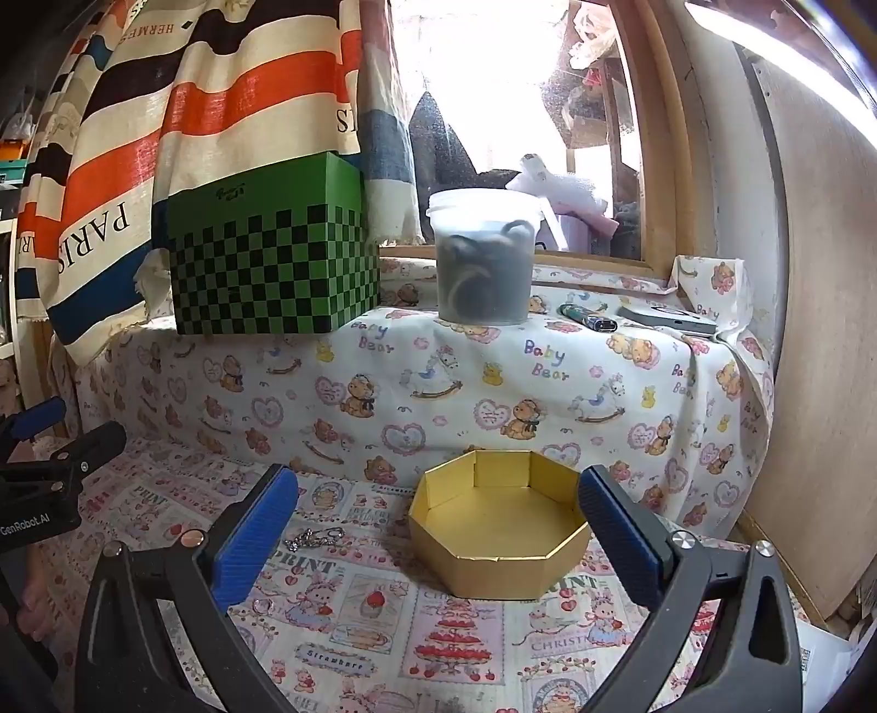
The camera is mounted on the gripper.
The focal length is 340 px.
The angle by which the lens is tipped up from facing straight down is 75°.
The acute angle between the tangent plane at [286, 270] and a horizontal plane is 86°.
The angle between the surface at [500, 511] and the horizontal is 4°.
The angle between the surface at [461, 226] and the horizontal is 84°.
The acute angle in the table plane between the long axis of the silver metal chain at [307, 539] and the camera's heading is 69°.
